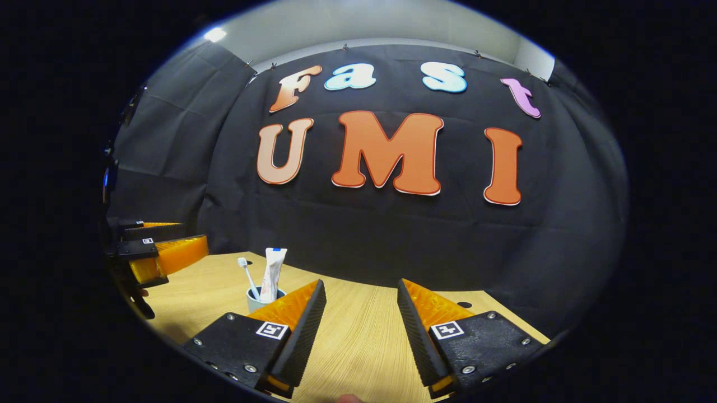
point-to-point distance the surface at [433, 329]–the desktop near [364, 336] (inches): 12
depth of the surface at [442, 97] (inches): 17
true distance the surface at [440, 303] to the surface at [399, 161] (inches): 18
